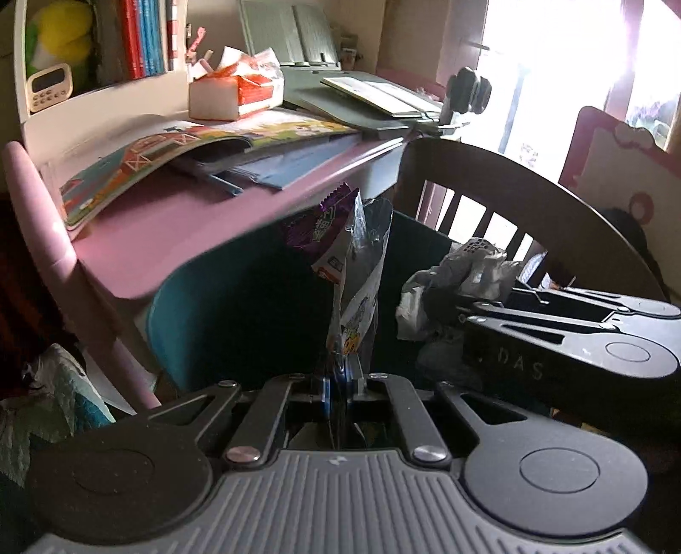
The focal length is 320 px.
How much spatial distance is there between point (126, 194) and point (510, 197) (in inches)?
17.35

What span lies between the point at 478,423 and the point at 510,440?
1.0cm

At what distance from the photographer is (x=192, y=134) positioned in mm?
257

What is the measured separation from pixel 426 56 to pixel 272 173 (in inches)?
40.46

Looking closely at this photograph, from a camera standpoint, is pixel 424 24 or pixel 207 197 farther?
pixel 424 24

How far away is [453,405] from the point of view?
0.077 meters

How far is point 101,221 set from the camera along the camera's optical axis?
20.7cm

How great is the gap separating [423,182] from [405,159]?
4.2 centimetres

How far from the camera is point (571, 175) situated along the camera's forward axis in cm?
78.4

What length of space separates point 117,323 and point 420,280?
22.3 cm

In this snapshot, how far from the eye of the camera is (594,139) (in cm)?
69.2

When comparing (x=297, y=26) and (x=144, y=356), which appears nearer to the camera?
(x=144, y=356)

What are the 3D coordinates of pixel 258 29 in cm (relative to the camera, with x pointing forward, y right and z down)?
(55.5, -18.6, -59.4)

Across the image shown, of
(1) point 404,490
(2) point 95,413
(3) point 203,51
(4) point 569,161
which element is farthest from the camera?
(4) point 569,161

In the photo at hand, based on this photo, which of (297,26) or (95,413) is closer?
(95,413)

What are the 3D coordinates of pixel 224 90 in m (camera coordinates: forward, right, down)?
(0.341, -0.147, -0.251)

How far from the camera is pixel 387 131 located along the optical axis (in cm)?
42.8

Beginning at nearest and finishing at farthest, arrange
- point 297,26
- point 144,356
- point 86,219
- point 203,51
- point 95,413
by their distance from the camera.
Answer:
1. point 86,219
2. point 144,356
3. point 95,413
4. point 203,51
5. point 297,26

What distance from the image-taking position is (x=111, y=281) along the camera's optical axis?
0.171 meters

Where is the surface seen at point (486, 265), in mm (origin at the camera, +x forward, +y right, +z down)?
(162, 81, -10)

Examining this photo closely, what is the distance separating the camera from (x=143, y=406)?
0.305 metres

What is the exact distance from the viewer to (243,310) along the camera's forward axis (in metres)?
0.235

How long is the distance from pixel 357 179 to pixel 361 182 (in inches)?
0.75
